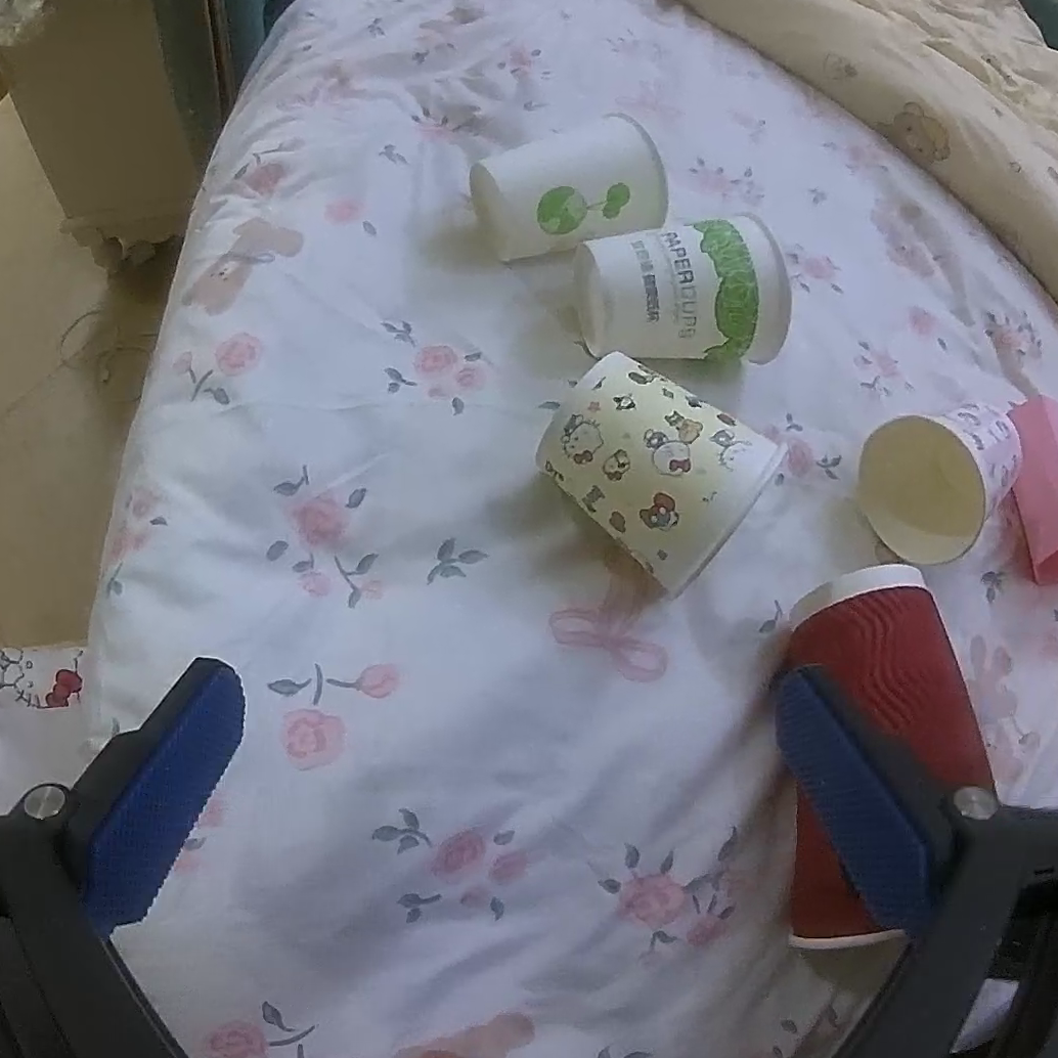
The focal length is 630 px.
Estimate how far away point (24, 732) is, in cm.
42.4
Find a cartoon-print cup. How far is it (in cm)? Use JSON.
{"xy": [658, 471], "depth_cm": 19.7}
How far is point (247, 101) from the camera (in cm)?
34.2
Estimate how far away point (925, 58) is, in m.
0.386
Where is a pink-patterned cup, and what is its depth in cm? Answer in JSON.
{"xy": [939, 486], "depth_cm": 23.0}
